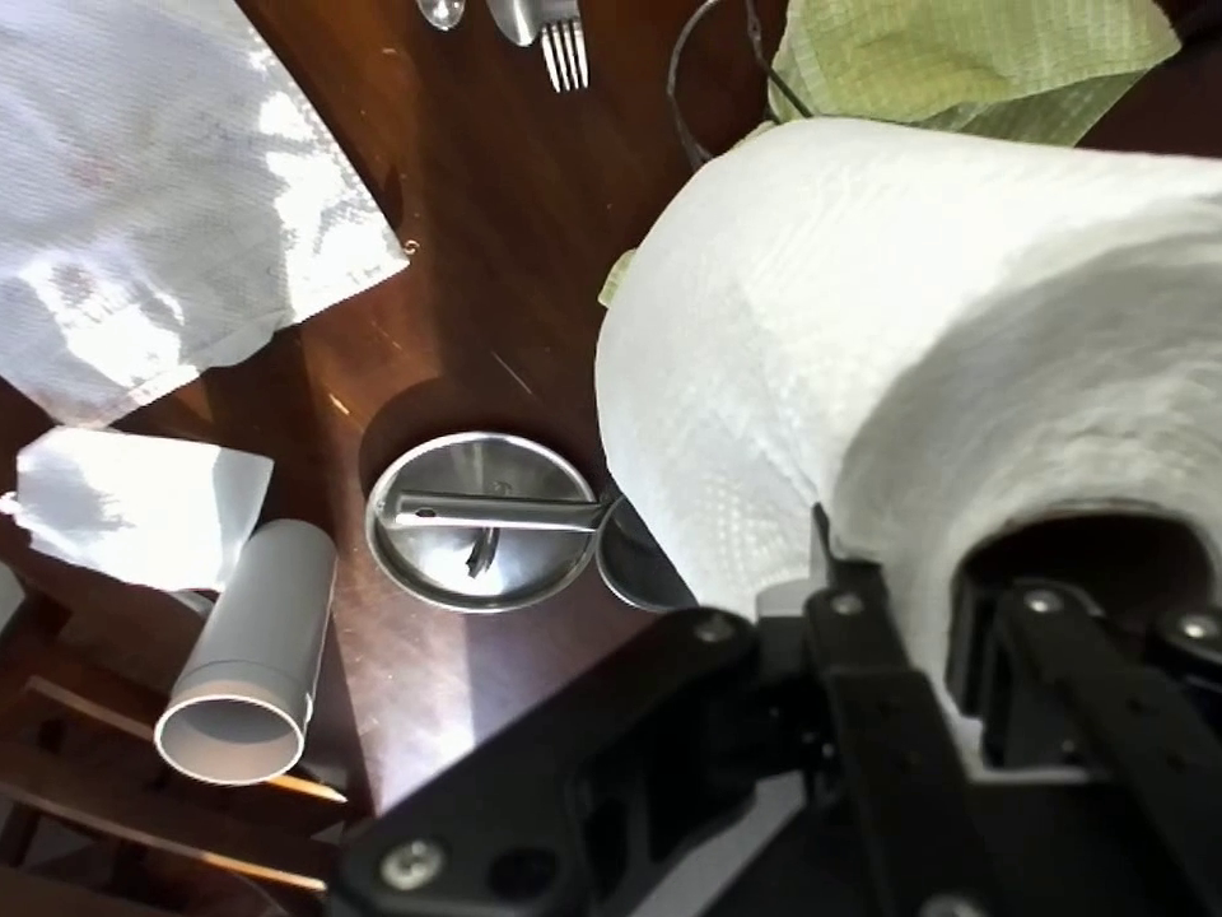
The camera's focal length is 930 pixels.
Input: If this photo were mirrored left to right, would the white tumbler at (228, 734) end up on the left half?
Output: no
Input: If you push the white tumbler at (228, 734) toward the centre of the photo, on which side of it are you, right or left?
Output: left
